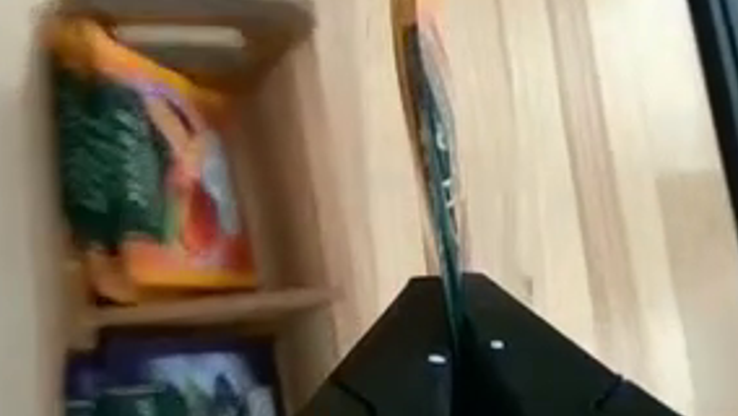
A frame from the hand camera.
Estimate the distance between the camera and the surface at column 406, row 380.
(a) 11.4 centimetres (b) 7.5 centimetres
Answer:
(b) 7.5 centimetres
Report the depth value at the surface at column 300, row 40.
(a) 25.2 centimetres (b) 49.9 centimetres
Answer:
(a) 25.2 centimetres
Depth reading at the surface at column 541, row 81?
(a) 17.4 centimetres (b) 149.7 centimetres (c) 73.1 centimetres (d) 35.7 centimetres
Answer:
(d) 35.7 centimetres
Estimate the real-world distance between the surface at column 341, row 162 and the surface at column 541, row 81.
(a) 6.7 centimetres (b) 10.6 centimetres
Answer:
(b) 10.6 centimetres
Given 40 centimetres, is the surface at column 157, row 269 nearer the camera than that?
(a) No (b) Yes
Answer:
(b) Yes
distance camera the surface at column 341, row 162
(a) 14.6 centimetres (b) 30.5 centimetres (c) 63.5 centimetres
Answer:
(b) 30.5 centimetres
